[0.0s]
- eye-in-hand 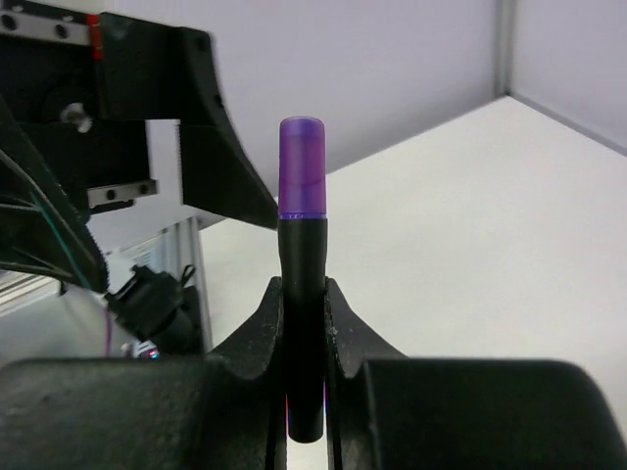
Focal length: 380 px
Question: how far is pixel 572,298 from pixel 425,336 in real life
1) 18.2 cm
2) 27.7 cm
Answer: 1

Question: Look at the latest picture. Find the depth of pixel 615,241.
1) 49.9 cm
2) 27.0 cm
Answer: 1

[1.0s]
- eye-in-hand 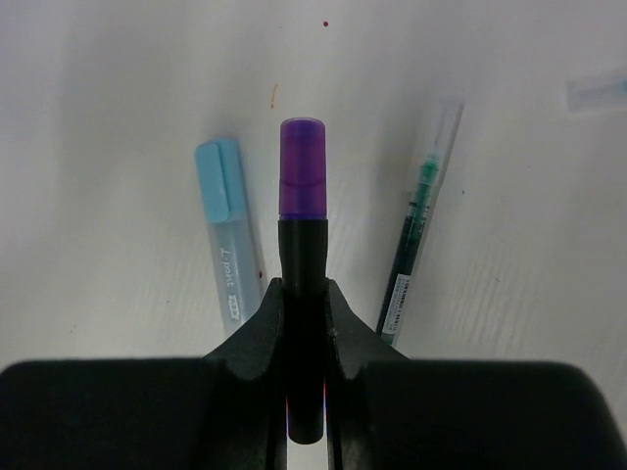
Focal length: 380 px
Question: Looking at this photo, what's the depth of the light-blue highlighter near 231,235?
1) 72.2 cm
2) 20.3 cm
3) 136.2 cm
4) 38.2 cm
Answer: 2

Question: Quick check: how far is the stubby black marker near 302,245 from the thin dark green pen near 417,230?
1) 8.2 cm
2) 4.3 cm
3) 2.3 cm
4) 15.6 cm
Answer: 1

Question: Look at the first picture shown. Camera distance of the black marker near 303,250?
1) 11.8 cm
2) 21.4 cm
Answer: 1

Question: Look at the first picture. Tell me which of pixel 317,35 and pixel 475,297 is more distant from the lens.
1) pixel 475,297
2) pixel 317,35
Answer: 2

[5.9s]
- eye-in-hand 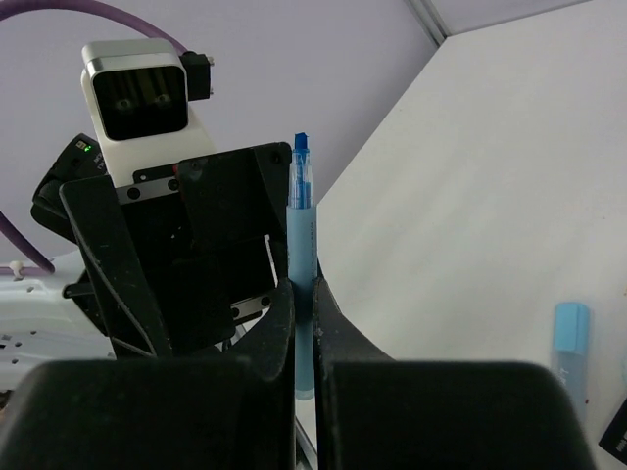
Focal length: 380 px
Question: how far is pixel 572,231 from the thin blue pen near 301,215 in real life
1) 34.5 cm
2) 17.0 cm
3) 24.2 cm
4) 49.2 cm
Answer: 1

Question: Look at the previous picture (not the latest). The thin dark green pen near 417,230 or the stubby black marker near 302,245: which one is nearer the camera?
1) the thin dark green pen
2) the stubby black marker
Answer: 2

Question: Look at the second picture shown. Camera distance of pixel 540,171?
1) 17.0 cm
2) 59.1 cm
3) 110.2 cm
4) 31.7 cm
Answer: 1

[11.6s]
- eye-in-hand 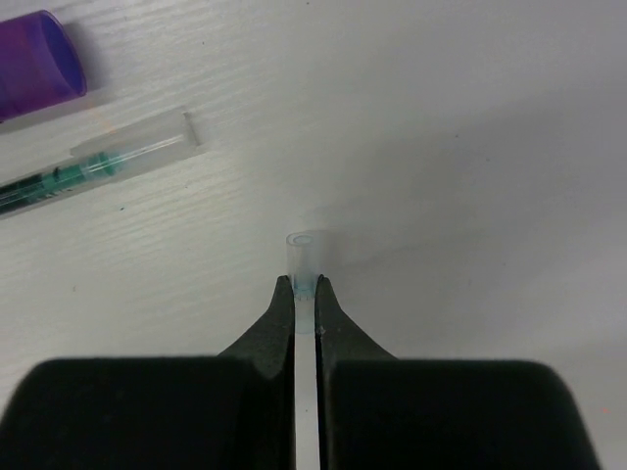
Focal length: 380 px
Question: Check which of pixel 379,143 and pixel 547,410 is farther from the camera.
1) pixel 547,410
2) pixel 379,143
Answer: 2

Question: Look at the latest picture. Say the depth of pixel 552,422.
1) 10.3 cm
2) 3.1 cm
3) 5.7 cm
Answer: 2

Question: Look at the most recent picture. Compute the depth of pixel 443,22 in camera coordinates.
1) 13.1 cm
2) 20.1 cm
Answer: 1

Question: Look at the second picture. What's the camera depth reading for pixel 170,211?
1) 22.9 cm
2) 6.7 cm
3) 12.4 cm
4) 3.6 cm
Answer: 1

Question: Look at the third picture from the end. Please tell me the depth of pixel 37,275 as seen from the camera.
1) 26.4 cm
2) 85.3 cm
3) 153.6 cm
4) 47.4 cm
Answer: 1

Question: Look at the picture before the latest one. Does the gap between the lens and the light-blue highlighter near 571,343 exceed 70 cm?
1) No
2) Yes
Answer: 1

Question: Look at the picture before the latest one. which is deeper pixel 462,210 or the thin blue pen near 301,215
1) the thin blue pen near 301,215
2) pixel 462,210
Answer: 2

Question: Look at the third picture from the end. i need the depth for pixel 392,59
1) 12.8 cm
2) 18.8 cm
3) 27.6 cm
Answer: 2

